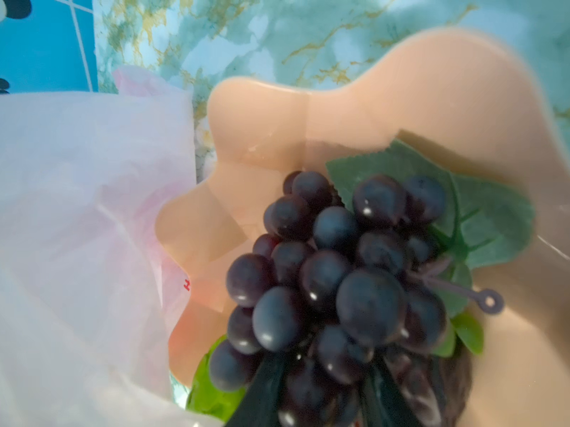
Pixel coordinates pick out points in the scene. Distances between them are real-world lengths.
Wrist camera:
Quick check: how far is the spot at pixel [444, 15] from the spot at pixel [210, 80]? ~0.191 meters.
Quick check: how far is the spot at pixel [262, 352] from the spot at pixel [86, 77]? ~0.579 meters.
Quick check: how far is the spot at pixel [481, 139] from the spot at pixel [290, 135]? ~0.078 meters.
The spot at pixel [444, 15]: less than 0.2 meters from camera? True or false? True.
What is the distance between the camera and the spot at pixel [262, 352]? ~0.086 meters.
